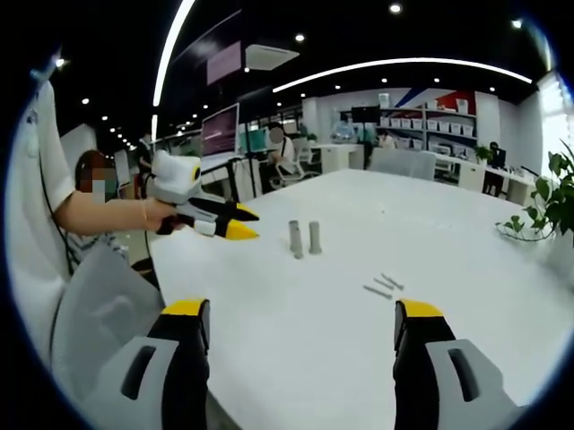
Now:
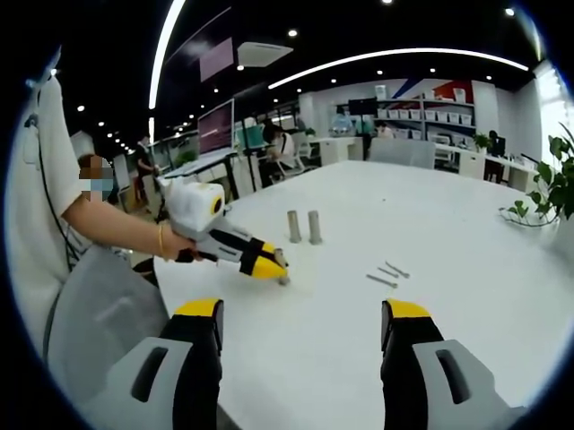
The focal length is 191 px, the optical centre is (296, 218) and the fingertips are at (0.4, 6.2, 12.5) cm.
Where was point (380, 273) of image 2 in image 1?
[376, 284]
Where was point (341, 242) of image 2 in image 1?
[339, 252]
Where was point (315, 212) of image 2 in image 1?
[316, 223]
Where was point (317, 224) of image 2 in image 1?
[318, 234]
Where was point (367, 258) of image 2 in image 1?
[364, 269]
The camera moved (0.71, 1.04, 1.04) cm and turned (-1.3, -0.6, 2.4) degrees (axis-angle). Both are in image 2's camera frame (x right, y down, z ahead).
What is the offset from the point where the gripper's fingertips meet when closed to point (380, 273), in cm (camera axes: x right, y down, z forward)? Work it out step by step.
In image 1: (376, 284)
Lens distortion: too large to triangulate
Estimated depth ≈ 27.0 cm
Right of the camera ≈ 13.3 cm
Down from the camera ≈ 8.6 cm
Offset = (right, down, depth) - fingertips = (13.3, 8.6, 27.0) - (0.4, 6.2, 12.5) = (12.9, 2.4, 14.5) cm
If I closed now, would that point be between the fingertips? no
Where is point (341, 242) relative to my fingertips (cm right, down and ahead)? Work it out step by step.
In image 1: (339, 252)
Lens distortion: small
Without the rotation = (339, 252) rotated by (1.3, 0.6, -2.4) degrees = (342, 246)
Parallax in y = 246 - 242 = 4 px, too small to triangulate
Estimated depth ≈ 36.6 cm
Right of the camera ≈ 8.9 cm
Down from the camera ≈ 4.7 cm
Offset = (right, down, depth) - fingertips = (8.9, 4.7, 36.6) - (0.4, 6.2, 12.5) = (8.5, -1.5, 24.1) cm
If I closed now, would that point be between the fingertips? no
